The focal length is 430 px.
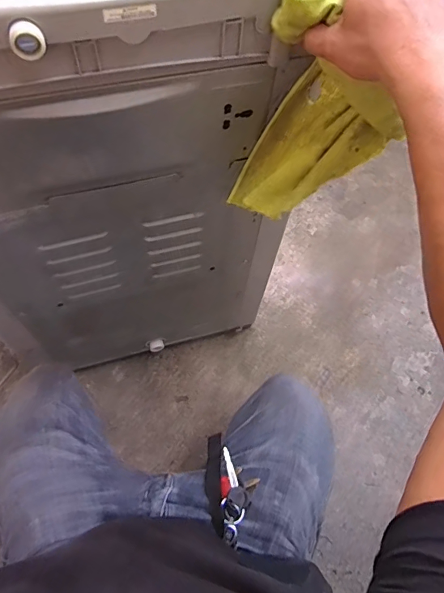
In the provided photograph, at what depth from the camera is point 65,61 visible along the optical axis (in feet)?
1.23

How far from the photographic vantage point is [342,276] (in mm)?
1222

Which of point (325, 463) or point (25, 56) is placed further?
point (325, 463)

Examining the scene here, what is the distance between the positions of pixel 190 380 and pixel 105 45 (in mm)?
813

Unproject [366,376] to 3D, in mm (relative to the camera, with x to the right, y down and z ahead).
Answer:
(364, 202, 1084)

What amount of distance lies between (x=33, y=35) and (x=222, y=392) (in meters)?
0.85

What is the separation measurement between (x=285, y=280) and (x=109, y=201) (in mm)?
741

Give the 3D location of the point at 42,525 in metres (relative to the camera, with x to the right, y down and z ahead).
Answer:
(-0.238, 0.304, 0.572)

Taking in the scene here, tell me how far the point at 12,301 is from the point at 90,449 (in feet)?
0.85

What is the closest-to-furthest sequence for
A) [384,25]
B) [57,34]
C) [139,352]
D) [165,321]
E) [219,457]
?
[384,25] → [57,34] → [219,457] → [165,321] → [139,352]

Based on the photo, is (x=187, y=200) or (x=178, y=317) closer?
(x=187, y=200)

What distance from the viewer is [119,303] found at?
792mm

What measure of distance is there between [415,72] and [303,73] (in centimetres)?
17.8

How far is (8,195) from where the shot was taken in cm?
49.4

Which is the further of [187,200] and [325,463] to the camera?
[325,463]

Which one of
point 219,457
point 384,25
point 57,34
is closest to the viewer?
point 384,25

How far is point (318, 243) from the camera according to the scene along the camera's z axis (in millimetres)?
1280

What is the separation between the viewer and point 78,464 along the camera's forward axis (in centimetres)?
62.5

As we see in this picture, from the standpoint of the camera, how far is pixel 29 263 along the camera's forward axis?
61.3 cm

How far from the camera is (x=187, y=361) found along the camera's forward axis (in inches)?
42.73

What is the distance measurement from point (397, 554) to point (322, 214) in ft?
3.94

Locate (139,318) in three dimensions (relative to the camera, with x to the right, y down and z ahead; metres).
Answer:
(-0.167, 0.044, 0.870)

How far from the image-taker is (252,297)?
37.49 inches
